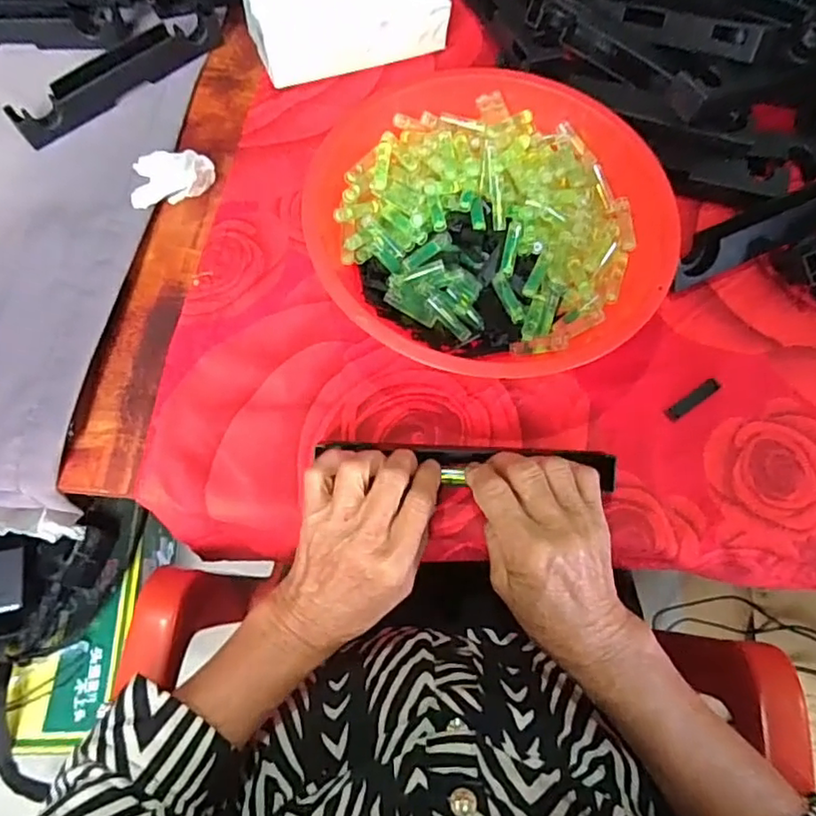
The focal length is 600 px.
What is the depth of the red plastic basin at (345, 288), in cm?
44.4
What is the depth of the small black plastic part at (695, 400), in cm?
43.7
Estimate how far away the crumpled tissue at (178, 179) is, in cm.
47.4
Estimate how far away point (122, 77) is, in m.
0.503
